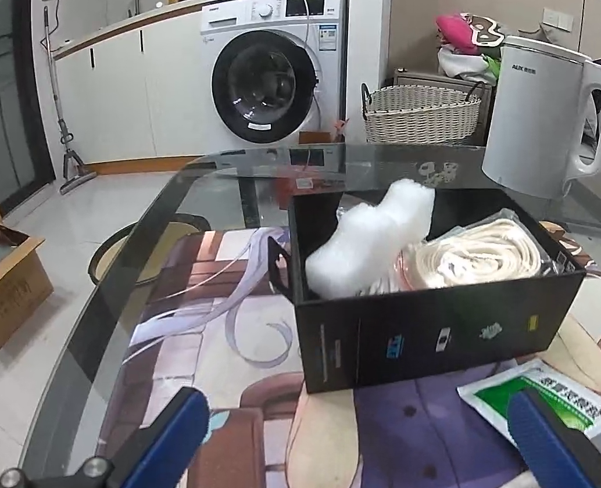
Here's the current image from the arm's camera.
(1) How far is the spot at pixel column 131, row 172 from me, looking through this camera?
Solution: 196.5 cm.
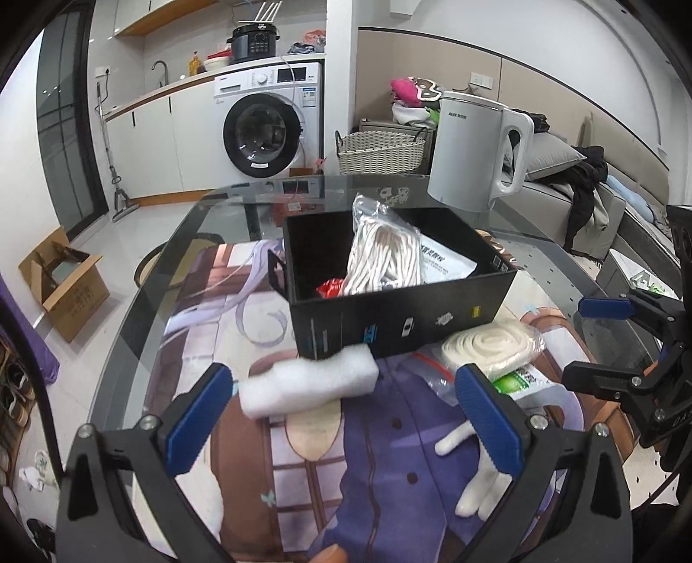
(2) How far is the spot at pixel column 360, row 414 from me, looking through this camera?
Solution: 17.1 cm.
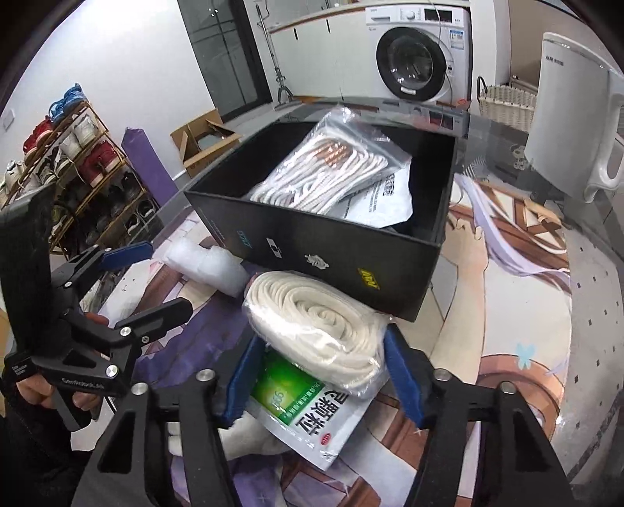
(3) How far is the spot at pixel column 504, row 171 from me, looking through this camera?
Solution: 23.8 cm.
